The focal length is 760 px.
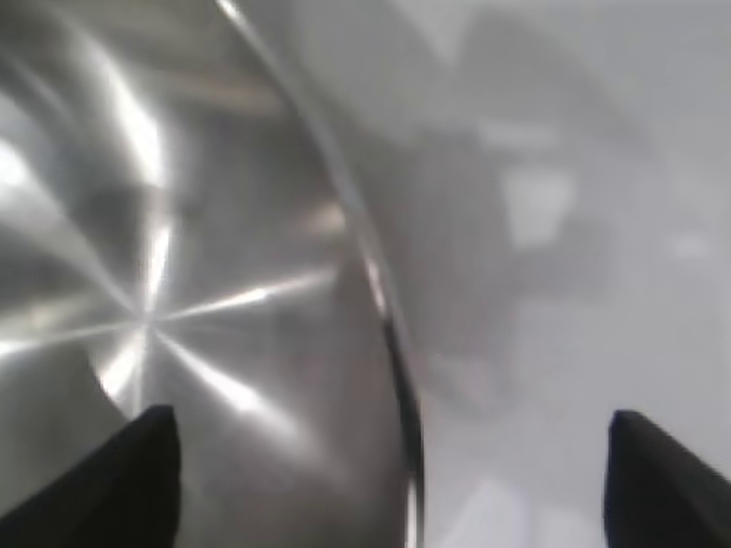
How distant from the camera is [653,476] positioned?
9.9 cm

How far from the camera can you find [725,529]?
0.085 metres

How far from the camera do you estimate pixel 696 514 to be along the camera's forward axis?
0.290 feet

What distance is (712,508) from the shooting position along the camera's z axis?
90 mm

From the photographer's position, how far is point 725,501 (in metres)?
0.092

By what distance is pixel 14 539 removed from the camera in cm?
8.4

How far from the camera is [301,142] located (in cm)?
18.4

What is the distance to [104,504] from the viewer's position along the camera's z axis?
0.092 m

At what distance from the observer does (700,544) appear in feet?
0.285
